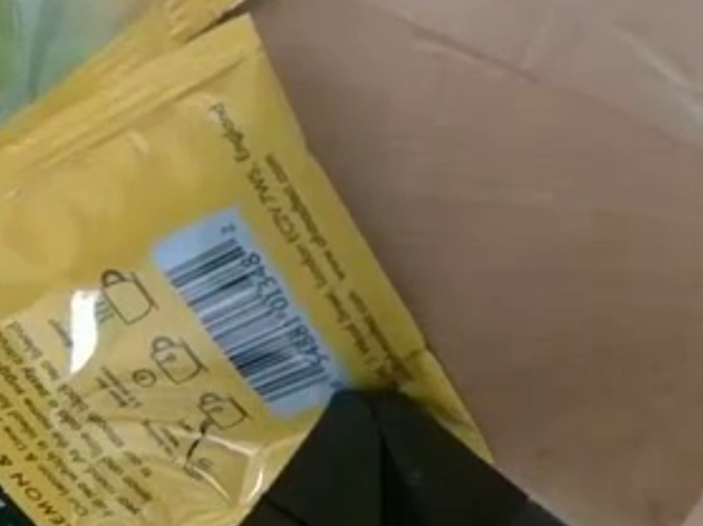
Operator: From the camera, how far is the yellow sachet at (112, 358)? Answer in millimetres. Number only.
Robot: 103
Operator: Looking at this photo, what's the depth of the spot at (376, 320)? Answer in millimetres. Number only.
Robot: 101
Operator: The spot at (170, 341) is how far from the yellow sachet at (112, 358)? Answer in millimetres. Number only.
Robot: 8
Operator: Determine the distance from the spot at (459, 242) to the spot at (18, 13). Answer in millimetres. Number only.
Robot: 62
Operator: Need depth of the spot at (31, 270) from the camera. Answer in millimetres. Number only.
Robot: 100
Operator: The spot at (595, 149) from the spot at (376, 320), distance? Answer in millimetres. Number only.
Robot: 32
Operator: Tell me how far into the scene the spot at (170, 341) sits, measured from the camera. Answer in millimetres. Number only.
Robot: 102
